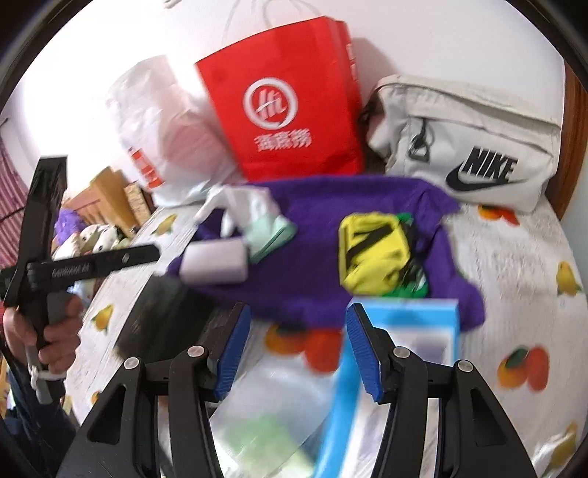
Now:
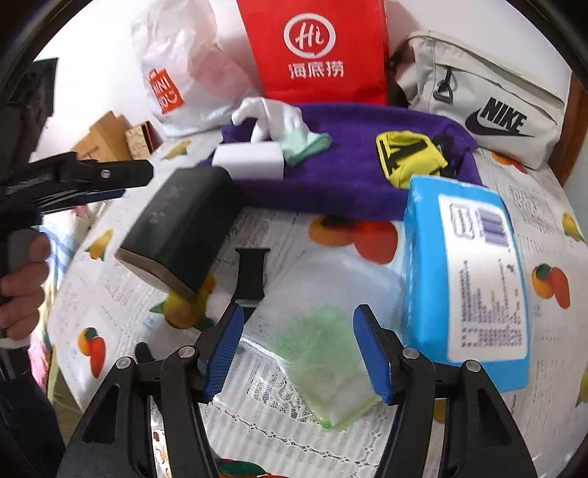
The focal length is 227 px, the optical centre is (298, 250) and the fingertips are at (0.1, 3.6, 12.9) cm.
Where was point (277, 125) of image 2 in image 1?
[243, 215]
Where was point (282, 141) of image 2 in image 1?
[248, 233]
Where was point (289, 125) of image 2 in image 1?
[255, 212]
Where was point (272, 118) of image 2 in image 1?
[238, 208]
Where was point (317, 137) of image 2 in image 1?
[282, 226]
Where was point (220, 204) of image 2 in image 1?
[190, 311]
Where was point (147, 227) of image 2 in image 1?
[132, 335]
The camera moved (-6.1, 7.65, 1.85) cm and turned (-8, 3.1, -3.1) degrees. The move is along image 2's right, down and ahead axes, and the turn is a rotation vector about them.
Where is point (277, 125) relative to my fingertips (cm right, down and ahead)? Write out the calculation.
Same point in image 1: (243, 215)
Lens distortion: too large to triangulate
Estimated depth ≈ 28.5 cm
Right of the camera ≈ -3.0 cm
Down from the camera ≈ -17.6 cm
From the fingertips = (right, down, depth) - fingertips = (-3.0, -17.6, 28.5) - (0.1, 3.6, 12.9) = (-3.1, -21.2, 15.6) cm
Would closing now pinch that exact spot? no
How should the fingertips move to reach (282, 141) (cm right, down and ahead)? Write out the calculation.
Same point in image 1: (248, 233)
Lens distortion: too large to triangulate
Estimated depth ≈ 28.5 cm
Right of the camera ≈ -2.3 cm
Down from the camera ≈ -15.0 cm
From the fingertips = (right, down, depth) - fingertips = (-2.3, -15.0, 28.5) - (0.1, 3.6, 12.9) = (-2.4, -18.6, 15.6) cm
Would closing now pinch that exact spot? no
